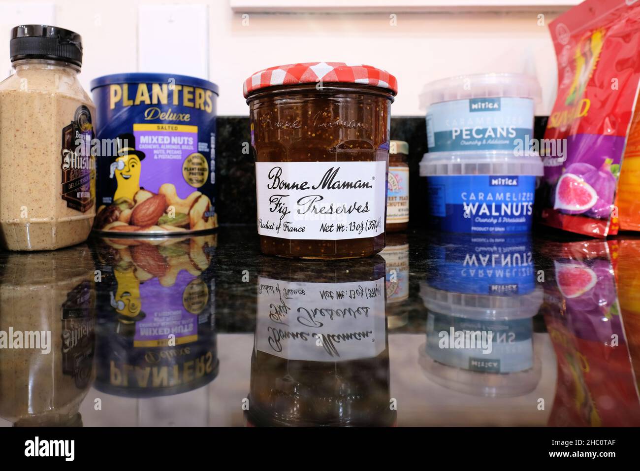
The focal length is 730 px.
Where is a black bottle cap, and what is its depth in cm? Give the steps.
Position in the image: (45, 44)
Edge pixels: (10, 40), (81, 47)
Apparent span = √((81 − 10)² + (47 − 40)²) = 71 px
Physical span ≈ 4.5 cm
Distance = focal length × physical span / apparent span = 730 × 4.5 / 71 = 46.3 cm
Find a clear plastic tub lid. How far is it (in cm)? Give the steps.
Position in the image: (481, 163)
Edge pixels: (420, 163), (541, 163)
Apparent span = 541 − 420 = 121 px
Physical span ≈ 9.2 cm
Distance = focal length × physical span / apparent span = 730 × 9.2 / 121 = 55.5 cm
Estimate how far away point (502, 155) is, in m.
0.546
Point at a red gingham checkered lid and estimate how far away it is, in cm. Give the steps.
Position in the image: (320, 75)
Edge pixels: (245, 80), (395, 78)
Apparent span = √((395 − 245)² + (80 − 78)²) = 150 px
Physical span ≈ 8.2 cm
Distance = focal length × physical span / apparent span = 730 × 8.2 / 150 = 39.9 cm
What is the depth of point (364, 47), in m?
0.618
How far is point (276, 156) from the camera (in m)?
0.418
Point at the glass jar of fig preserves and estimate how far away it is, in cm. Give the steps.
Position in the image: (321, 158)
Edge pixels: (321, 62), (321, 256)
Apparent span = 256 − 62 = 194 px
Physical span ≈ 10.9 cm
Distance = focal length × physical span / apparent span = 730 × 10.9 / 194 = 41.0 cm
